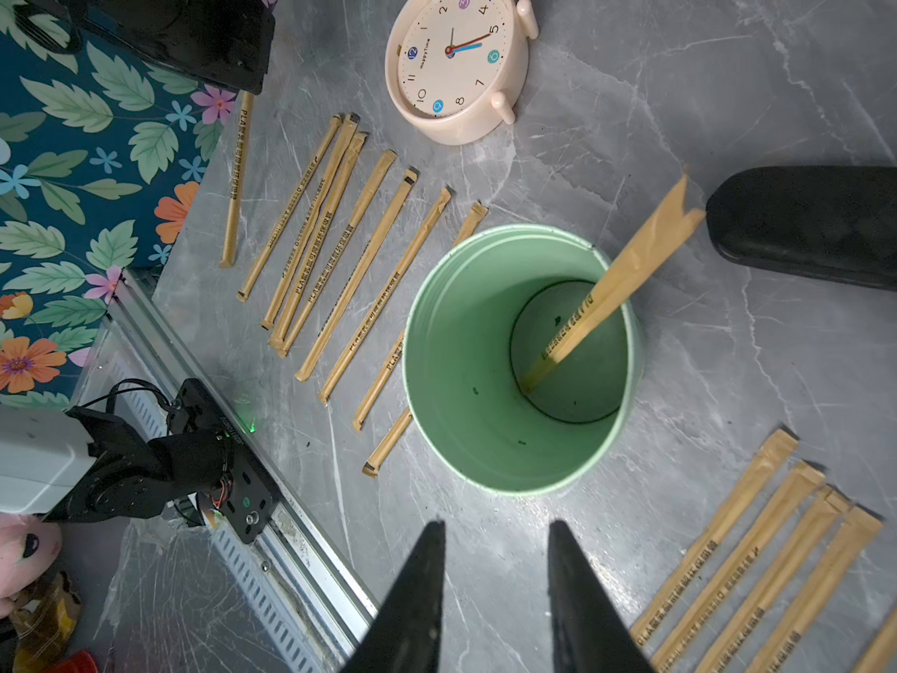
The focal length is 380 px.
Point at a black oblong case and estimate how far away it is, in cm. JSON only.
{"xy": [860, 234], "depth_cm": 20.6}
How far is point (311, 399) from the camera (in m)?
0.404
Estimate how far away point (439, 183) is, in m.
0.354
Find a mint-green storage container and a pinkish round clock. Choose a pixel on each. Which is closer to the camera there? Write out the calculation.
Mint-green storage container: pixel (454, 379), depth ≈ 21.6 cm
Pinkish round clock: pixel (454, 63), depth ≈ 32.0 cm
Comparison: 21.6 < 32.0
Closer to the camera: mint-green storage container
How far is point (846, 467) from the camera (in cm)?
23.3
